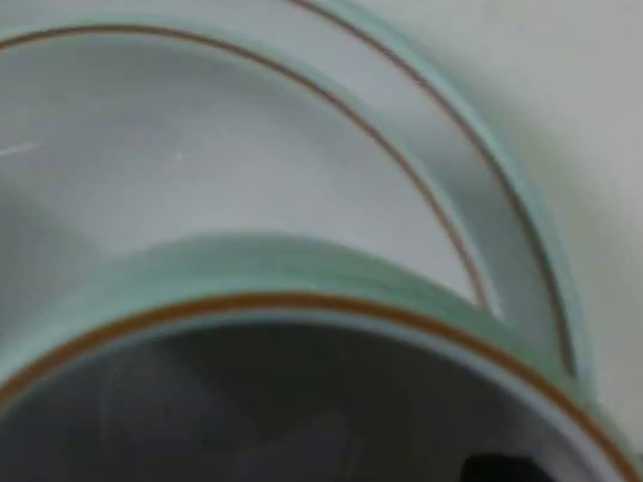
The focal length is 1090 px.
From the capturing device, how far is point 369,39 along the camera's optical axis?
0.229 meters

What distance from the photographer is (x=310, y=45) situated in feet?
0.751

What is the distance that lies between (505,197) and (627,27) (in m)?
0.056

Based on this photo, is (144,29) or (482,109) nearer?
(144,29)

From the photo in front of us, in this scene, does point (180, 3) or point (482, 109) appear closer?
point (180, 3)

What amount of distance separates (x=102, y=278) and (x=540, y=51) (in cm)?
11.0

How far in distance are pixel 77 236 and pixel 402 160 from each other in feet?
0.227

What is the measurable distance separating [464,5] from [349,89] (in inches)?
1.55

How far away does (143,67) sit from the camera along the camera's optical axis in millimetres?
228

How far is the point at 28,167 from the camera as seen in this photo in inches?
8.83

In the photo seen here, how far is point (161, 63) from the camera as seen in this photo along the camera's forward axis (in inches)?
8.98

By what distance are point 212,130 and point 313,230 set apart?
0.030 metres

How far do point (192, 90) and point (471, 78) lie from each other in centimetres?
6.3

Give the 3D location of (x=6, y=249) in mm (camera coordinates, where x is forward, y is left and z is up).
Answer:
(222, 66, -2)

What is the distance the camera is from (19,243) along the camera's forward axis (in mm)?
223

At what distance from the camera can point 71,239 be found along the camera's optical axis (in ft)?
0.737

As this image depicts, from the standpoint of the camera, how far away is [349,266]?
8.90 inches

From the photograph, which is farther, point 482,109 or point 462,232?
point 482,109

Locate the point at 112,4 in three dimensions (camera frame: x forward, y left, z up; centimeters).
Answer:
(22.3, 4.3, 4.9)

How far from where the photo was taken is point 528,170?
24.8cm

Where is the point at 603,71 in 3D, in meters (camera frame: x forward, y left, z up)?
(0.254, -0.061, 0.037)
